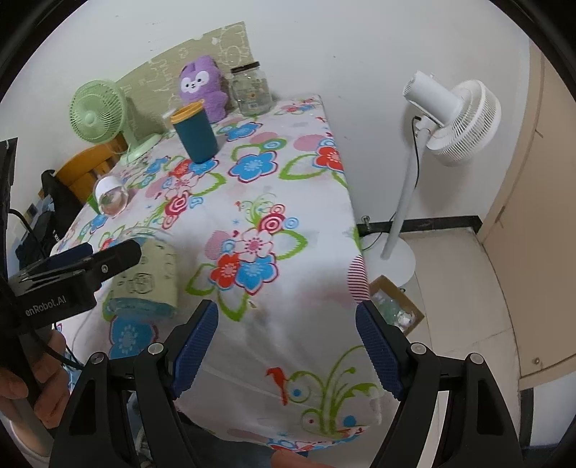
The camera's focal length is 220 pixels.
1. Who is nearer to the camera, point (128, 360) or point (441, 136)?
point (128, 360)
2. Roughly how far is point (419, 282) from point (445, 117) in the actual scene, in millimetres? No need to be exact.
718
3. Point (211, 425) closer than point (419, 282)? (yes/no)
yes
